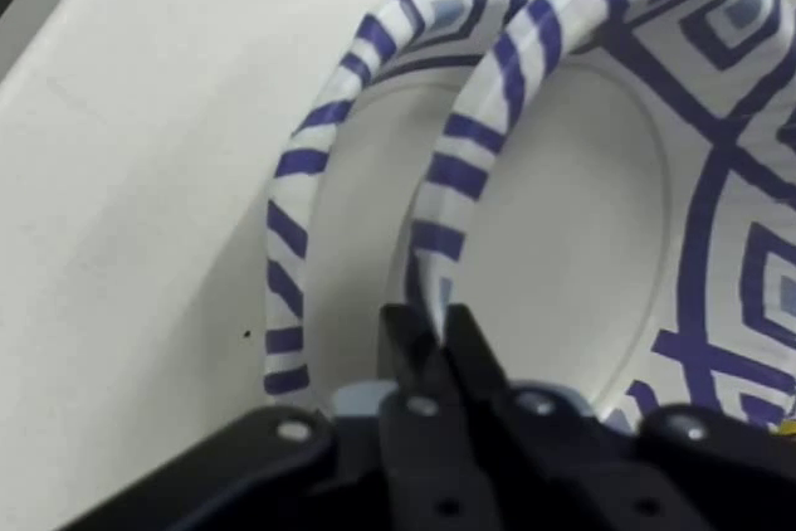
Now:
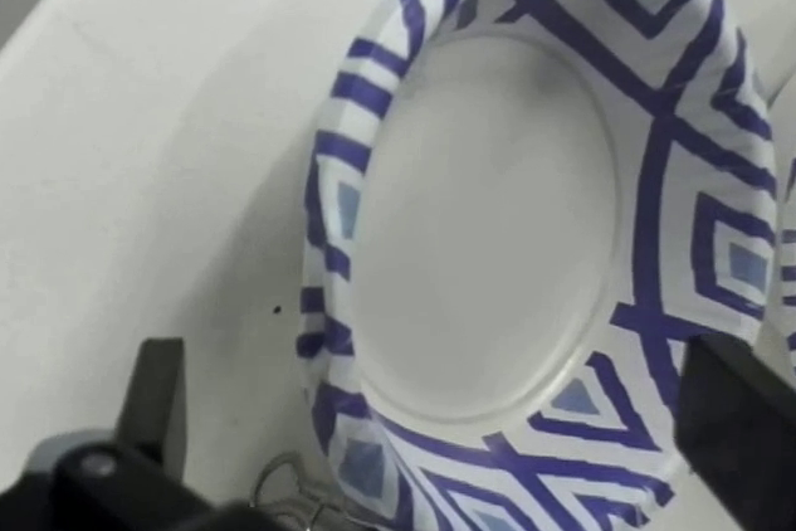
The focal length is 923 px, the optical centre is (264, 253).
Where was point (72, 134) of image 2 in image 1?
[52, 180]
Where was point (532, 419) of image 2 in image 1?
hidden
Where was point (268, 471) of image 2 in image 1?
hidden
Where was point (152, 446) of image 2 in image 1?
on the gripper
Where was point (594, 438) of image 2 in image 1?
hidden
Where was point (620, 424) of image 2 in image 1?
hidden
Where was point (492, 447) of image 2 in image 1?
hidden
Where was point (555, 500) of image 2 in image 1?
hidden
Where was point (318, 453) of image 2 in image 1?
hidden
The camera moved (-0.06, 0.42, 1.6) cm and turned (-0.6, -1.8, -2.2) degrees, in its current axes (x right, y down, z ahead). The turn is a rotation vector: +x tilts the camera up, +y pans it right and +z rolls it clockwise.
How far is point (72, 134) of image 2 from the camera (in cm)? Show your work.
Match in image 1: (52, 180)
Lens distortion: small
Without the rotation = (52, 180) rotated by (0.6, 1.8, 2.2) degrees = (85, 163)
Parallax in y = 163 - 134 = 29 px
Pixels from centre = 163 - 253 = -90 px
Depth = (focal length * move down - pixels from centre * move ahead) / parallax = (923 * 0.42 - (-90) * 1.6) / 29 = (387.66 - (-144)) / 29 = 531.66 / 29 = 18.3 cm
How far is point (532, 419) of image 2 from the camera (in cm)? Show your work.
Match in image 1: hidden, so can't triangulate
Estimated depth: about 26.1 cm
